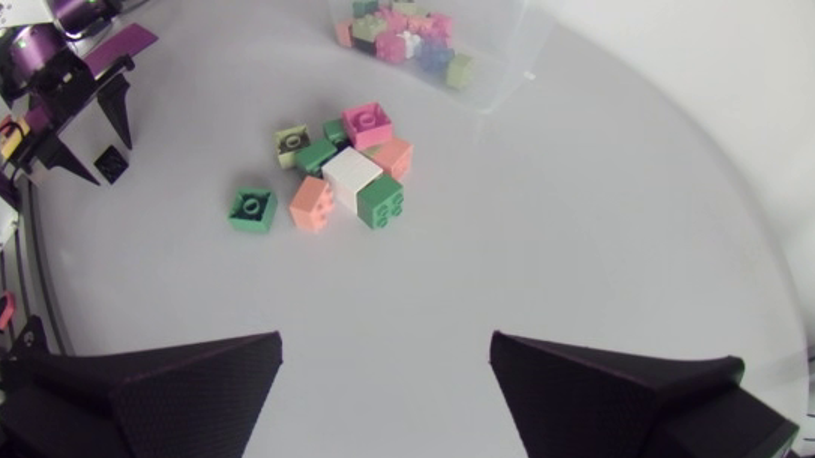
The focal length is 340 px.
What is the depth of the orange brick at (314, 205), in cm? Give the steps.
True size ≈ 2.9 cm
Edge pixels: (294, 197), (329, 211)
Size in the image = √((329 - 294)² + (211 - 197)²) = 38 px
Depth = focal length · true size / size in the image = 340 · 2.9 / 38 = 25.9 cm
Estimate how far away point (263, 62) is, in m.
0.38
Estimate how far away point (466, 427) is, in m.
0.21
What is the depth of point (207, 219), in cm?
27.4
